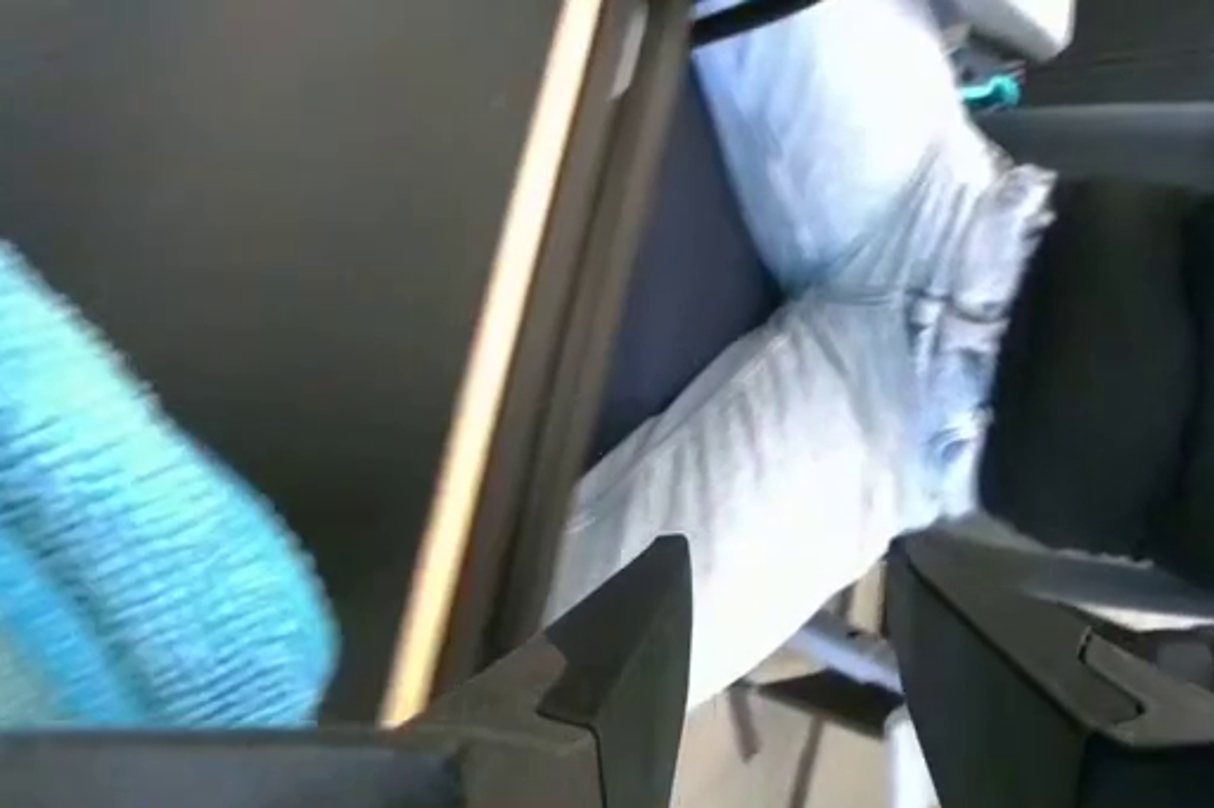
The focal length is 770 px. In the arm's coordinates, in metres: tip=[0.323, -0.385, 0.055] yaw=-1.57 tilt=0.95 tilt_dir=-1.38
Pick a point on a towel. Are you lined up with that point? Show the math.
Towel: pixel (122, 591)
Spot straight below the gripper: (568, 511)
Gap right in the image ≈ -0.065 m
Gap up in the image ≈ 0.008 m, ignoring height (the point only appears below the landing spot because of the viewpoint)
Image right, in the arm's axes = (cos(yaw), sin(yaw)) = (cos(-1.57), sin(-1.57)) = (0.001, -1.000)
Image up, in the arm's axes = (-sin(yaw), cos(yaw)) = (1.000, 0.001)
Move = gap right * image right + gap up * image up = -0.065 * (0.001, -1.000) + 0.008 * (1.000, 0.001) = (0.008, 0.065) m
Goal = tip + move = (0.323, -0.385) + (0.008, 0.065) = (0.331, -0.320) m
Length of the move = sqrt(0.008^2 + 0.065^2) = 0.065 m
Lined up (within 0.02 m)? 0.065 >= 0.02, so no
